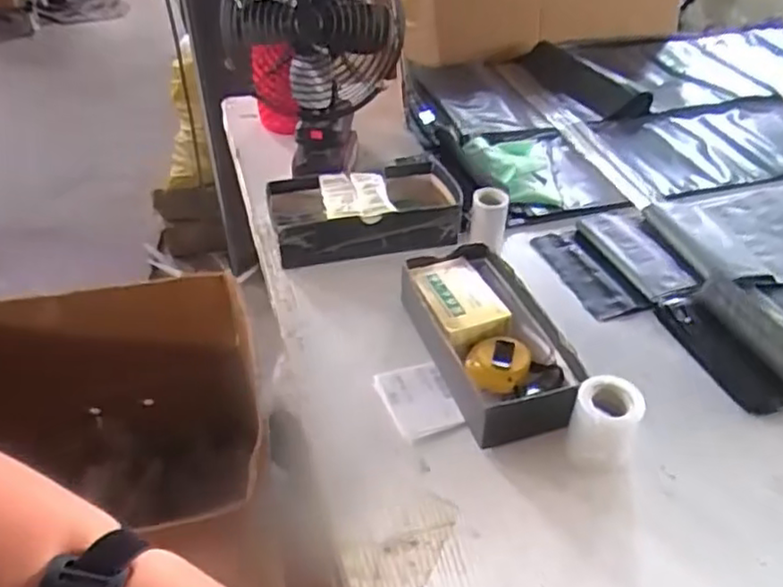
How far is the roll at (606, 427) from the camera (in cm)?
56.5
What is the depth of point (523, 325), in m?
0.625
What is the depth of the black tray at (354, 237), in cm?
81.1
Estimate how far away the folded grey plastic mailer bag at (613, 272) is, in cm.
77.4
